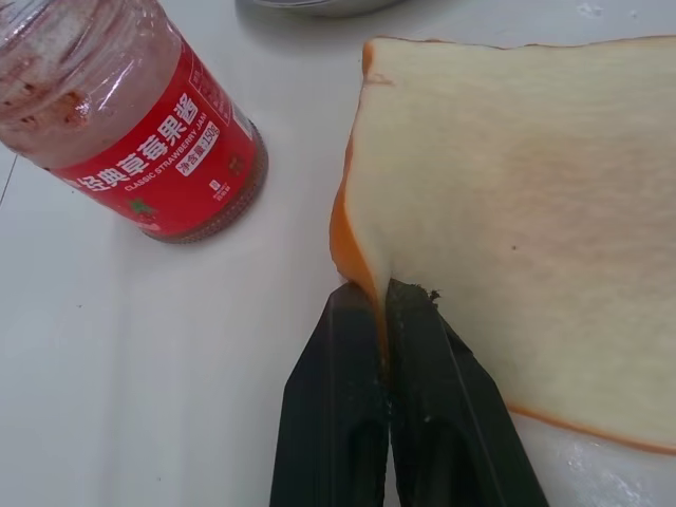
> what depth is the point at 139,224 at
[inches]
about 5.6 inches
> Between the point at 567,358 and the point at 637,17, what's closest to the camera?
the point at 567,358
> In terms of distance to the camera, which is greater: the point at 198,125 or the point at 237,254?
the point at 237,254
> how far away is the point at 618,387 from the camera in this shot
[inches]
about 3.4 inches
